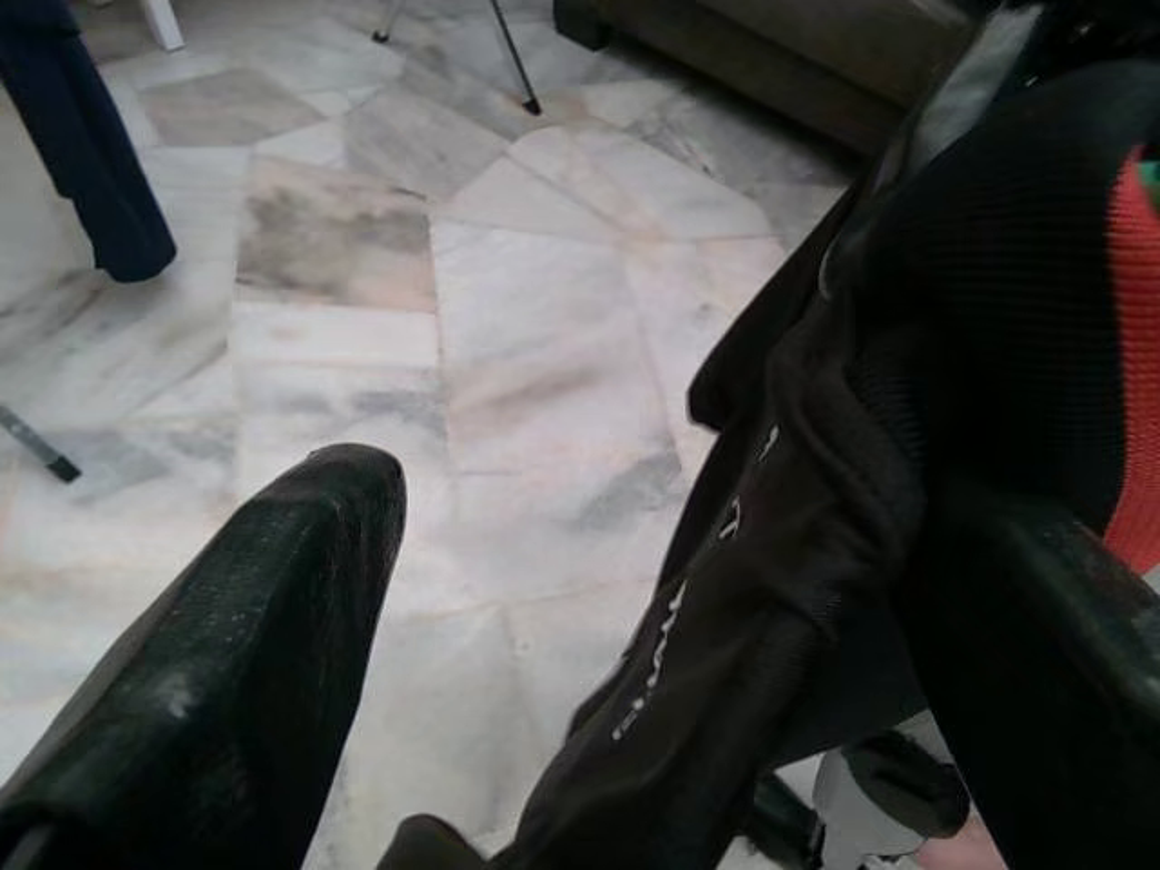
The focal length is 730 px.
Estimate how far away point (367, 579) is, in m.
0.084
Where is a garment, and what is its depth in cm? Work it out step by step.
Pixel: (66, 107)
Opposite edges: (42, 155), (118, 118)
Size in the image = √((118 - 42)² + (155 - 118)²) = 85 px
Physical size ≈ 10.2 cm
Distance from the camera = focal length × physical size / size in the image = 730 × 10.2 / 85 = 87.6 cm
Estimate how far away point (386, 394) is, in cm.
104.5
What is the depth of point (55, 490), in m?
0.895
